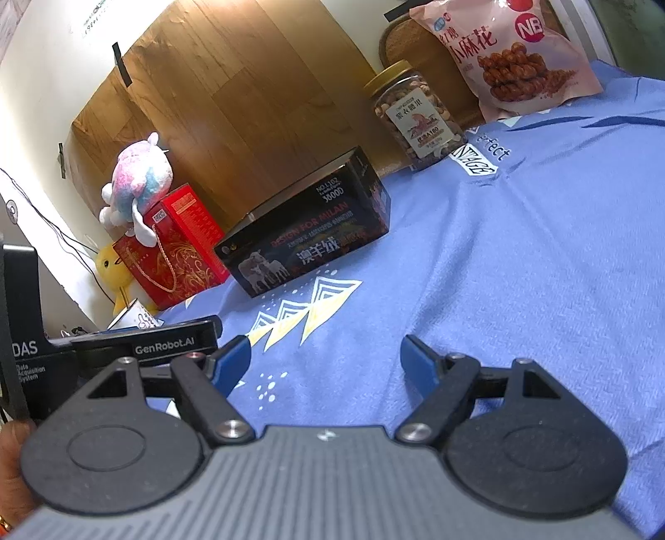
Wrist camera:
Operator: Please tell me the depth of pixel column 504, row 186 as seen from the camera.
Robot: 9.3 inches
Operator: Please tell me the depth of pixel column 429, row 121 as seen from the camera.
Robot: 15.0 inches
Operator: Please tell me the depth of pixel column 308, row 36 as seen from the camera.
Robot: 15.9 inches
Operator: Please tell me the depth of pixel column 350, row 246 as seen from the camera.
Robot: 12.9 inches
